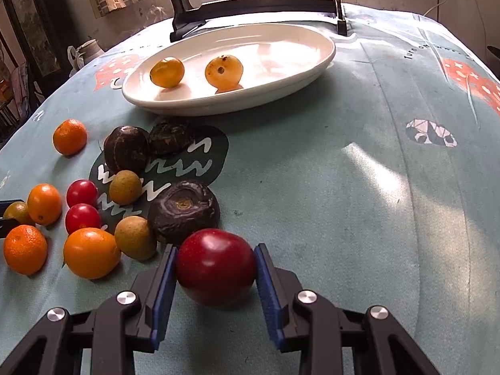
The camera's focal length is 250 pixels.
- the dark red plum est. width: 0.037 m.
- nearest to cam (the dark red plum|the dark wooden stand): The dark red plum.
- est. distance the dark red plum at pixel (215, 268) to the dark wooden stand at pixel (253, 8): 0.516 m.
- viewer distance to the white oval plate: 0.185 m.
